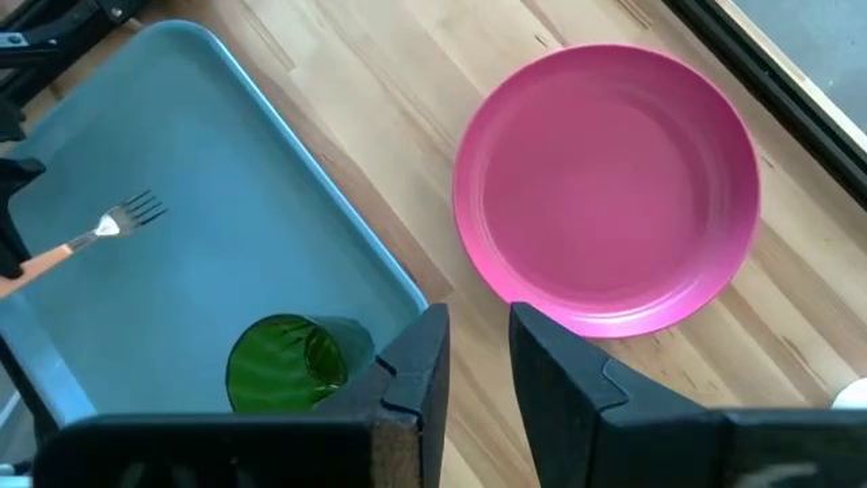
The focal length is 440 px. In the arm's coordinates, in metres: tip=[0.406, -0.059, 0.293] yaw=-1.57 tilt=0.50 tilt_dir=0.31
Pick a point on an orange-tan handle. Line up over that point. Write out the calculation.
Orange-tan handle: pixel (37, 265)
Where the gripper would land: (507, 300)
Error right in the image: about -0.387 m
Error up in the image: about 0.029 m
Image right, in the arm's axes = (cos(yaw), sin(yaw)) = (cos(-1.57), sin(-1.57)) = (0.001, -1.000)
Image up, in the arm's axes = (-sin(yaw), cos(yaw)) = (1.000, 0.001)
Move = error right * image right + error up * image up = -0.387 * (0.001, -1.000) + 0.029 * (1.000, 0.001) = (0.029, 0.387) m
New position = tip + move = (0.406, -0.059) + (0.029, 0.387) = (0.435, 0.328) m
Length of the move = sqrt(0.029^2 + 0.387^2) = 0.388 m
Lined up before the move (within 0.02 m)? 0.388 >= 0.02, so no
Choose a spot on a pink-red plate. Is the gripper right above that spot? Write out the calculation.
Pink-red plate: pixel (606, 171)
Where the gripper would land: (507, 300)
Error right in the image: about 0.090 m
Error up in the image: about 0.116 m
Image right, in the arm's axes = (cos(yaw), sin(yaw)) = (cos(-1.57), sin(-1.57)) = (0.001, -1.000)
Image up, in the arm's axes = (-sin(yaw), cos(yaw)) = (1.000, 0.001)
Move = error right * image right + error up * image up = 0.090 * (0.001, -1.000) + 0.116 * (1.000, 0.001) = (0.116, -0.090) m
New position = tip + move = (0.406, -0.059) + (0.116, -0.090) = (0.522, -0.149) m
Length of the move = sqrt(0.116^2 + (-0.090)^2) = 0.147 m
Lined up (within 0.02 m)? 0.147 >= 0.02, so no
